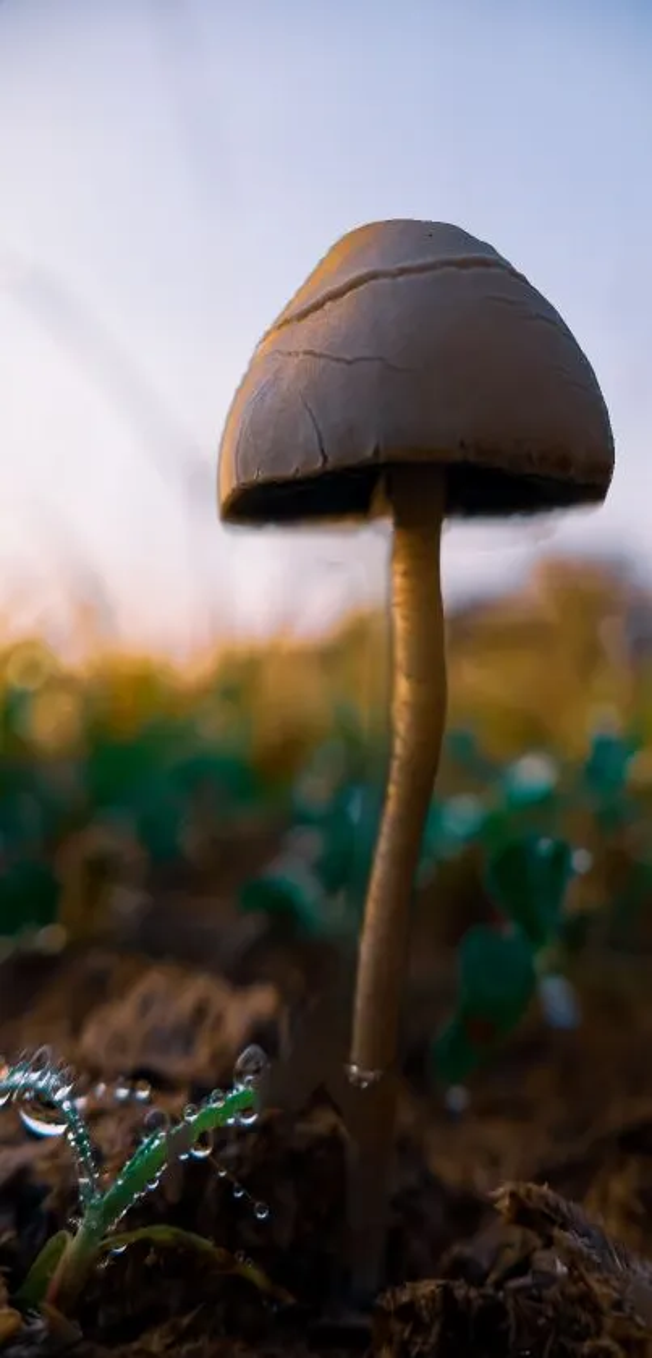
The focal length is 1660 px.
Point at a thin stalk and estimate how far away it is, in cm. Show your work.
Position in the image: (395, 842)
Edge pixels: (363, 1282), (427, 473)
Span in pixels = √((427 − 363)² + (1282 − 473)²) = 812 px
Physical span ≈ 4.9 cm
Depth = focal length × physical span ÷ span in pixels = 1660 × 4.9 ÷ 812 = 10.0 cm
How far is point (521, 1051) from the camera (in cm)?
13.9
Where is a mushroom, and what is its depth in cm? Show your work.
Position in the image: (413, 447)
Edge pixels: (381, 1192), (429, 229)
Span in pixels = √((429 − 381)² + (1192 − 229)²) = 964 px
Physical span ≈ 5.4 cm
Depth = focal length × physical span ÷ span in pixels = 1660 × 5.4 ÷ 964 = 9.3 cm
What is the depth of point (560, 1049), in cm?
13.9
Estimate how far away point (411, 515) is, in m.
0.099
